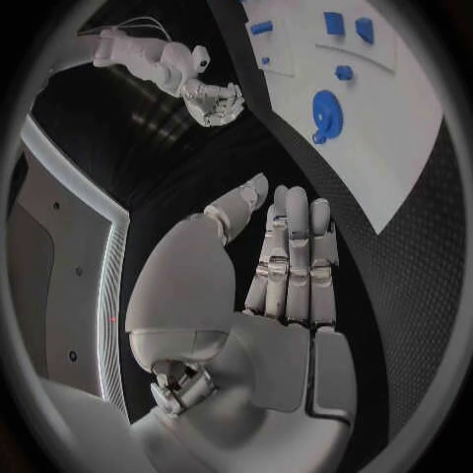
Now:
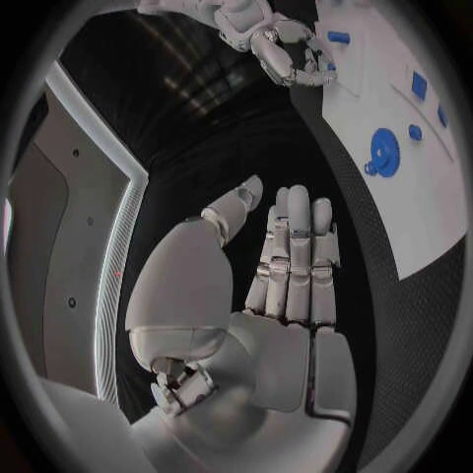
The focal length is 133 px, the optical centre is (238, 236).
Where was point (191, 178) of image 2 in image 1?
[170, 207]
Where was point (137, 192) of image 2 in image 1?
[120, 233]
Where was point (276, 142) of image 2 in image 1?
[244, 151]
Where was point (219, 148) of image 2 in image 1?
[191, 171]
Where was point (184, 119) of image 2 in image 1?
[156, 152]
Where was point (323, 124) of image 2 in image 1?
[275, 117]
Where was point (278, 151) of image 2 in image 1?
[247, 158]
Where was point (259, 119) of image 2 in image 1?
[226, 134]
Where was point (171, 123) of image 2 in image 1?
[144, 158]
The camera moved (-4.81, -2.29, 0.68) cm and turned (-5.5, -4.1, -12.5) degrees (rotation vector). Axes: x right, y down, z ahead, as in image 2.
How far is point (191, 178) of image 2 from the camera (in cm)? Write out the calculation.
Match in image 1: (170, 207)
Lens distortion: too large to triangulate
Depth ≈ 102.9 cm
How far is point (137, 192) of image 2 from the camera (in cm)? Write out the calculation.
Match in image 1: (120, 233)
Lens distortion: too large to triangulate
Depth ≈ 119.4 cm
